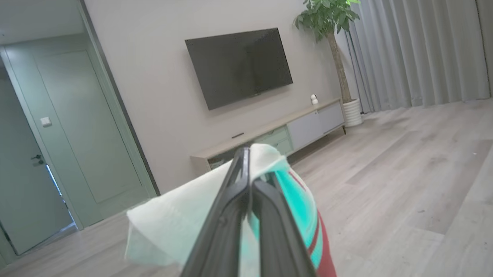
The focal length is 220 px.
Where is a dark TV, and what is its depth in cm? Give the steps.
Position in the image: (239, 66)
Opposite edges: (231, 34), (250, 97)
Span in the image = √((250 − 231)² + (97 − 34)²) = 66 px
Physical span ≈ 73.2 cm
Distance = focal length × physical span ÷ span in the image = 220 × 73.2 ÷ 66 = 244.0 cm
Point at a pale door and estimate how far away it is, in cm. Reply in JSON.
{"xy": [9, 159], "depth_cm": 235.4}
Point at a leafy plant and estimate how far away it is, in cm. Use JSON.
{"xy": [327, 6], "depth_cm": 286.0}
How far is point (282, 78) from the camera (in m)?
2.856
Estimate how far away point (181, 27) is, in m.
2.244
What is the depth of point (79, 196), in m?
2.607
